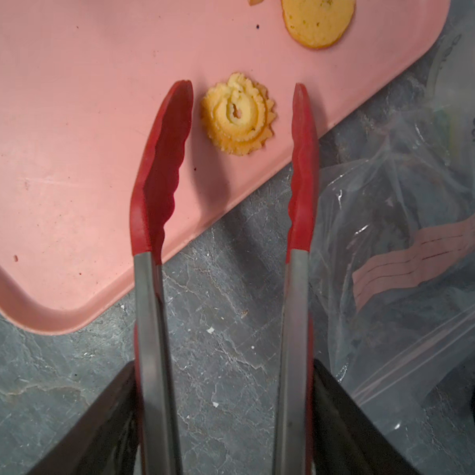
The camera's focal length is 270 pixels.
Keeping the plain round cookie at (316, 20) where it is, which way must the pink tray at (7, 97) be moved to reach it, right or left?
Right
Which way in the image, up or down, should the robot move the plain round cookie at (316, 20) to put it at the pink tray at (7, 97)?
Down
